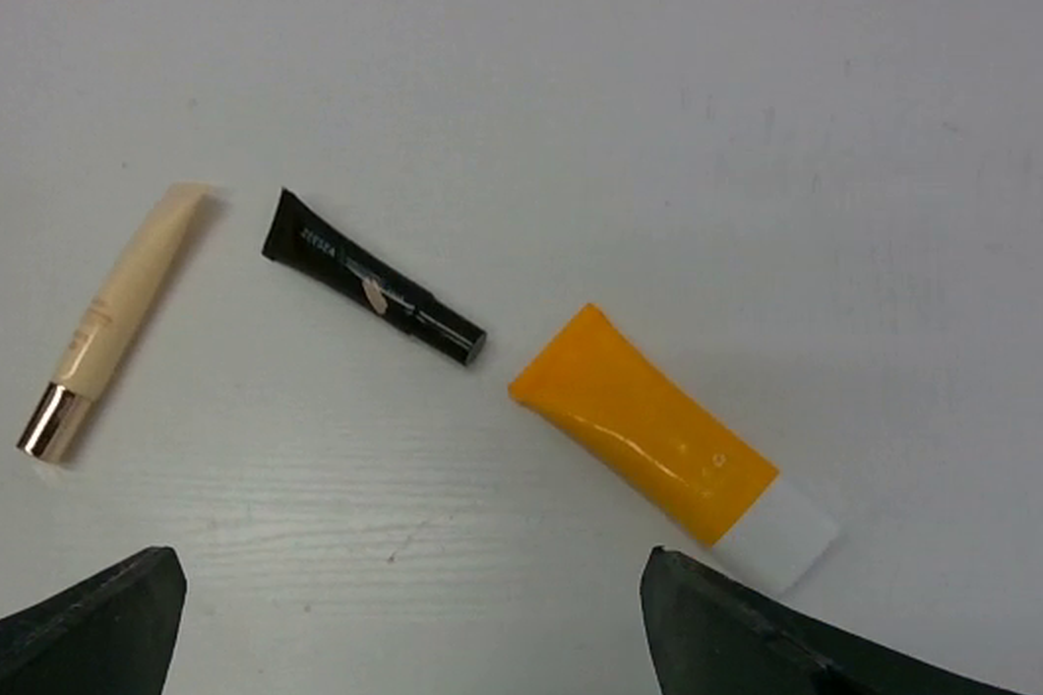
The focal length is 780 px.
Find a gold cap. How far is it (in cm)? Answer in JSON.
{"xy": [61, 412], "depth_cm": 29.4}
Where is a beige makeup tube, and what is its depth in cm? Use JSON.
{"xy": [119, 312], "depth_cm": 29.8}
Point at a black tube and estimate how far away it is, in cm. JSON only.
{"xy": [302, 243], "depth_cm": 29.5}
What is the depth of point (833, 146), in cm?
28.9
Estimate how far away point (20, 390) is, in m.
0.313
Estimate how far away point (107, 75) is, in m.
0.335
